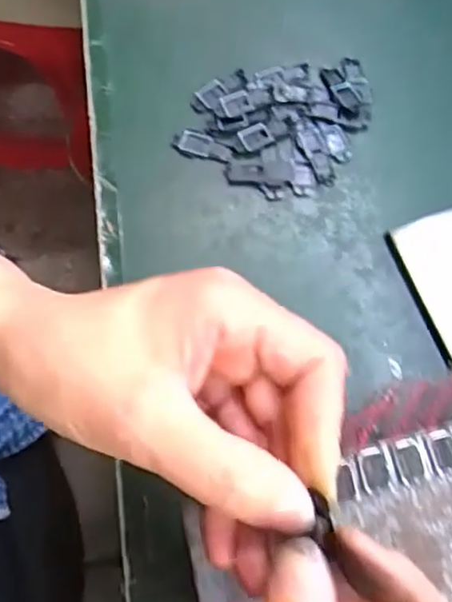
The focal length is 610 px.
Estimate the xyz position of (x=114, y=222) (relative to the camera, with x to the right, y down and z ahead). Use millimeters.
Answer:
(-64, -46, 352)

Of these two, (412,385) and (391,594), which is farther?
(412,385)

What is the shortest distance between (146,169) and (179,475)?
21.4 cm

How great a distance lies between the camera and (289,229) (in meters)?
0.348

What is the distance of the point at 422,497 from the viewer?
0.268 m

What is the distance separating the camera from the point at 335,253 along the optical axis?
1.138ft

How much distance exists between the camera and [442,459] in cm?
27.2

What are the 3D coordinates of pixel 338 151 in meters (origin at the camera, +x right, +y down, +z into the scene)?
(0.068, -0.091, 0.361)

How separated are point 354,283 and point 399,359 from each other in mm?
47

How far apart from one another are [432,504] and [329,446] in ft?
0.319

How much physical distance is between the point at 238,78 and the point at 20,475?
0.914 feet

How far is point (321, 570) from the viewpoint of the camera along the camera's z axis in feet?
0.597

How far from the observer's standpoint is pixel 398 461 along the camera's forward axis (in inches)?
10.65

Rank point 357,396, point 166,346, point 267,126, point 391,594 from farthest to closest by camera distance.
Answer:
point 267,126 > point 357,396 > point 166,346 > point 391,594

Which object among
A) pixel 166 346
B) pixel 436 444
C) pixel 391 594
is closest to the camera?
pixel 391 594

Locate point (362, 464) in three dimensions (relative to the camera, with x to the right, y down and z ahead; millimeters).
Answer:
(57, 67, 269)

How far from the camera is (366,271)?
34.5 centimetres

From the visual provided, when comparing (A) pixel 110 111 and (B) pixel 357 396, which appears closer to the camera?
(B) pixel 357 396

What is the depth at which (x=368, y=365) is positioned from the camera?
1.079 ft

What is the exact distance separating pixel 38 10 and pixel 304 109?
0.464m

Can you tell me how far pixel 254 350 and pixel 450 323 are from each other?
0.171m

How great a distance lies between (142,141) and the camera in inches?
14.40

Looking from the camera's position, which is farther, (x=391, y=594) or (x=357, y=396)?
(x=357, y=396)
